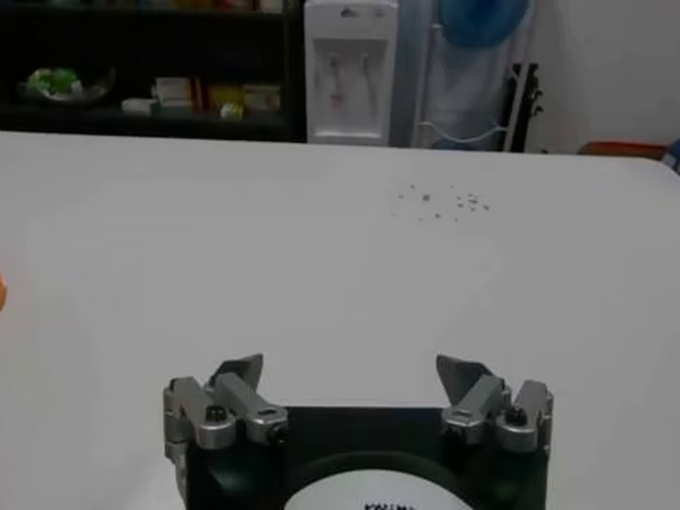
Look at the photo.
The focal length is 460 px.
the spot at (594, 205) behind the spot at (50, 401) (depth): 24 cm
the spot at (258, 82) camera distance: 188 cm
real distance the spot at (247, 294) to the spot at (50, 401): 17 cm
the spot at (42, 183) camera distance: 56 cm
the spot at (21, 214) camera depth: 50 cm
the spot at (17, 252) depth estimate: 44 cm
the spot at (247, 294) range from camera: 40 cm
